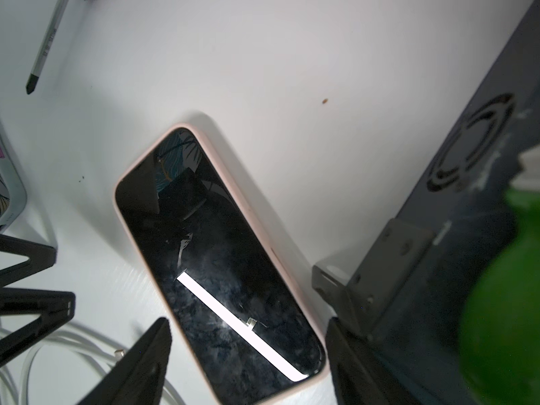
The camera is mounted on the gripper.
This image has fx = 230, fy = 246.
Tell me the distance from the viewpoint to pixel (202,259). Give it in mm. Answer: About 130 millimetres.
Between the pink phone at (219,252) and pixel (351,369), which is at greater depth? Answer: The pink phone at (219,252) is more distant.
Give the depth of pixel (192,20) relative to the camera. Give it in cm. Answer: Roughly 13.6 centimetres from the viewpoint.
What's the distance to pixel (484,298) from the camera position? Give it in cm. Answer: Close to 6.8 centimetres.
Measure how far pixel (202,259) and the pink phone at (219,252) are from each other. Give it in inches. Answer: 0.5 inches
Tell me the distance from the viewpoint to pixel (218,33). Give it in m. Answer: Pixel (218,33) sits about 0.134 metres away.
